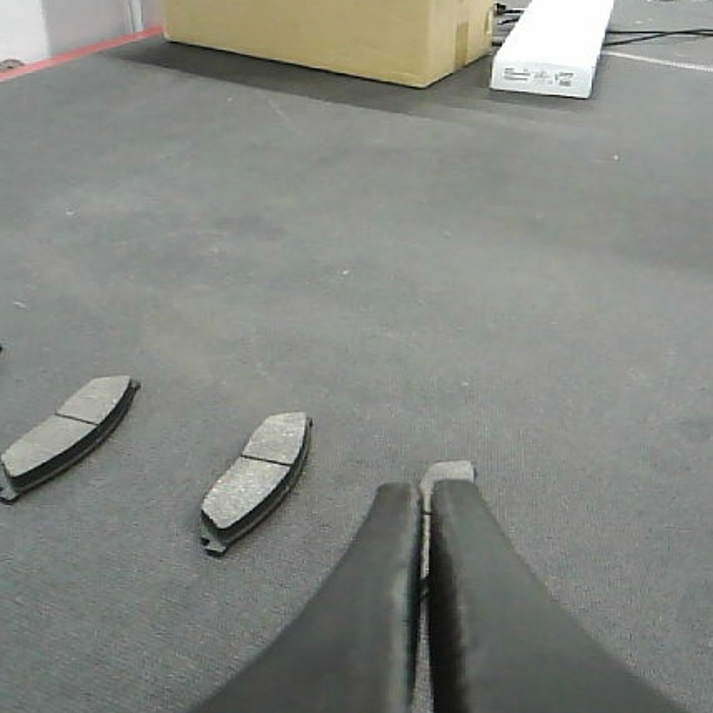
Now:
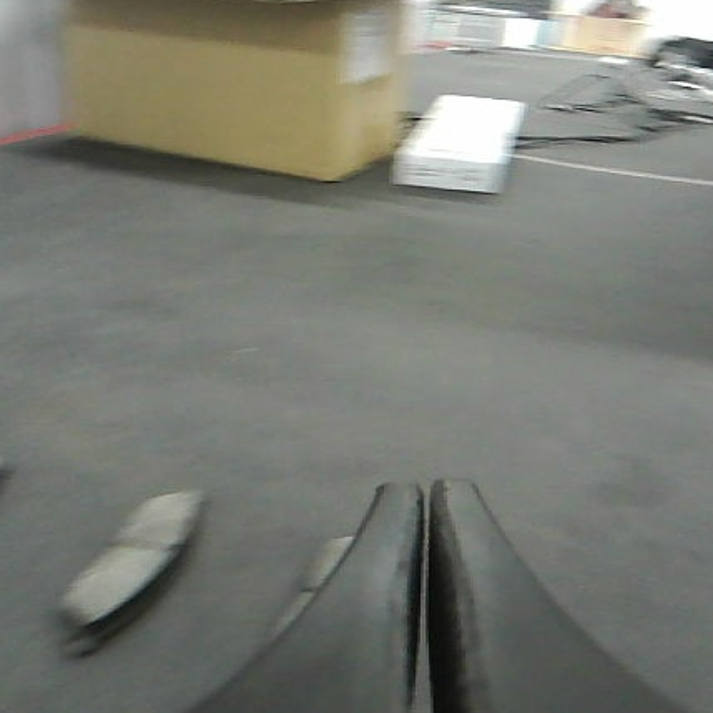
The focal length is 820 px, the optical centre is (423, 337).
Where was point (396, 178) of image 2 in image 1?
[488, 83]
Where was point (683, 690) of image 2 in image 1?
out of view
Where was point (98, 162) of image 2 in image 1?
[196, 65]
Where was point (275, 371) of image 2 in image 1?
[374, 293]
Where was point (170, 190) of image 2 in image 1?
[266, 97]
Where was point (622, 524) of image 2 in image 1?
[708, 459]
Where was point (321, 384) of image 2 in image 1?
[418, 308]
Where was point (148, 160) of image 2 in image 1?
[243, 63]
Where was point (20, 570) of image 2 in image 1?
[159, 479]
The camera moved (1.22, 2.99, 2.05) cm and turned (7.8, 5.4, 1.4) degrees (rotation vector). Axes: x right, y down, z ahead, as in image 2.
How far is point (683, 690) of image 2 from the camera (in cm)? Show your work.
Same point in image 1: out of view, so can't triangulate
Depth by eye ≈ 38.3 cm
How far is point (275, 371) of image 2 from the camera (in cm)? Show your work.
Same point in image 1: (374, 293)
Lens distortion: small
Without the rotation = (374, 293) rotated by (-7.8, -5.4, -1.4) degrees = (296, 407)
Shift in y = 407 - 371 = 36 px
Pixels from centre = 407 - 337 = 70 px
Depth = (focal length × move down - pixels from centre × move ahead) / shift = (820 × 2.99 - 70 × 2.05) / 36 = (2451.8 - 143.5) / 36 = 2308.3 / 36 = 64.1 cm
